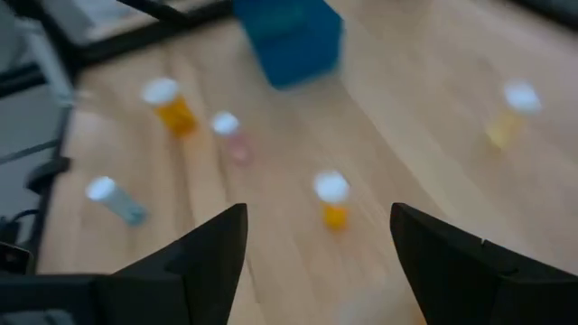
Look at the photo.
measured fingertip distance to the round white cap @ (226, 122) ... 23.0cm
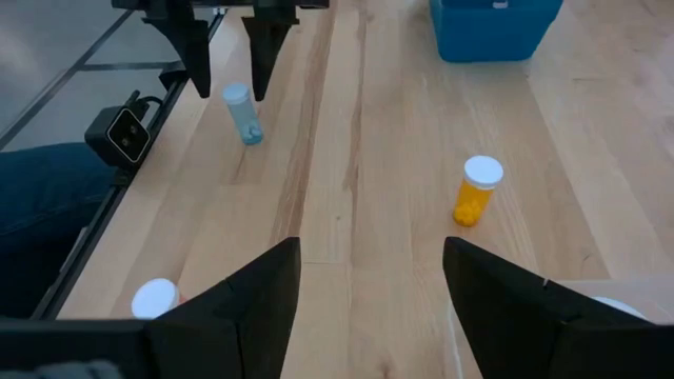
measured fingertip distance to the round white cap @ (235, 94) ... 25.7cm
